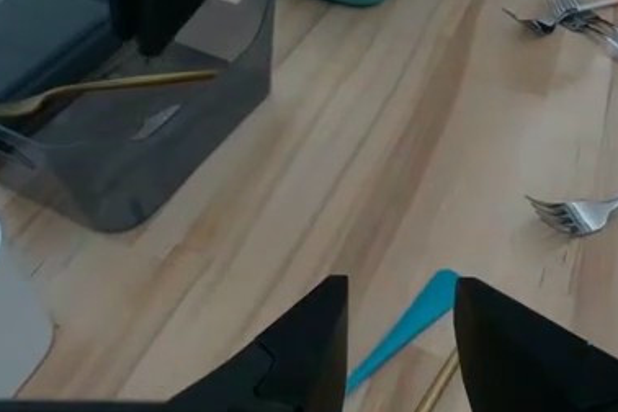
> sideways and vertical correction to aim the gripper at the gold fork located at column 80, row 89, in cm?
Left by 18.9 centimetres, then up by 1.6 centimetres
> Please identify which of the grey bin located at column 188, row 144 and the blue handle located at column 398, row 331 is closest to the gripper fingertips.
The blue handle
> If the gripper moves 49 centimetres in the direction it points, is it still short of the gold fork located at column 80, row 89, or not? Answer yes or no.
No
